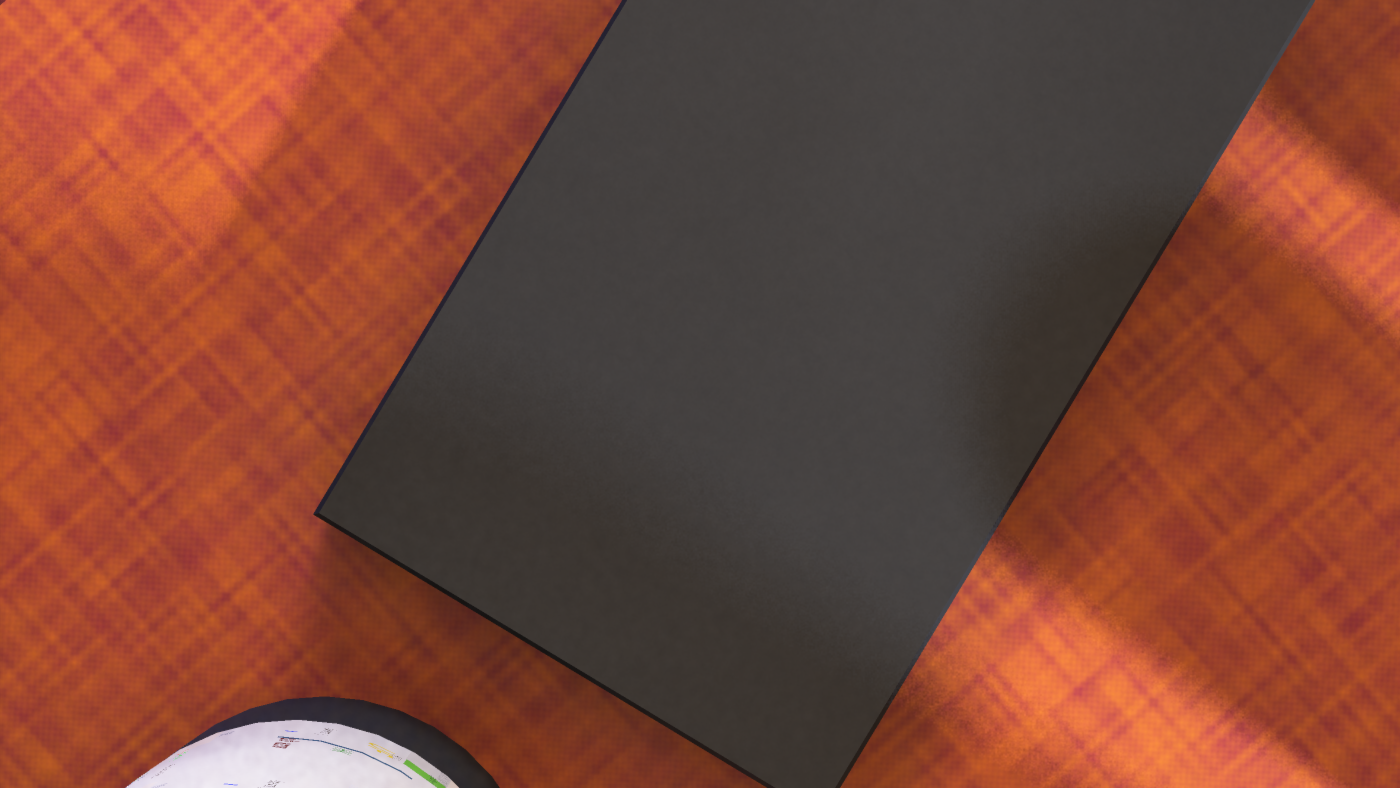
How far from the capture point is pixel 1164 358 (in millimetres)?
597

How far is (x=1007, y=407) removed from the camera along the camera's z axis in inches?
22.46

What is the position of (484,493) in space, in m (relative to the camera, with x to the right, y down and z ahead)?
(-0.036, 0.016, 0.571)

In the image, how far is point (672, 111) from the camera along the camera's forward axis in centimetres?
57.0

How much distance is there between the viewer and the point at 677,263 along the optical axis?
57.0cm

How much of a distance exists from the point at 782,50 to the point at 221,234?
10.4 cm

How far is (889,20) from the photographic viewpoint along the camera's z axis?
0.570m

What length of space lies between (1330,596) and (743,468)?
10.8cm

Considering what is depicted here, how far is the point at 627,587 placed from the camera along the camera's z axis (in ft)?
1.873

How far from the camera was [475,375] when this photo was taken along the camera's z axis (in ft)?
1.872

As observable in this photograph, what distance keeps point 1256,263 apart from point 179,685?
0.200 meters

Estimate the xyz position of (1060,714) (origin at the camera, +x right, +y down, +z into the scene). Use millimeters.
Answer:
(62, 56, 597)

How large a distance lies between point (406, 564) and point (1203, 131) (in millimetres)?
150

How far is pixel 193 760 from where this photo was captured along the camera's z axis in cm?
51.3

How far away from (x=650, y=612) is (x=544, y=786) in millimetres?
46

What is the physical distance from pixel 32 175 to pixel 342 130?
0.054 meters

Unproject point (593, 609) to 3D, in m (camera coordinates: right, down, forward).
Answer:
(-0.018, 0.036, 0.571)

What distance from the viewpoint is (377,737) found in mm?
555
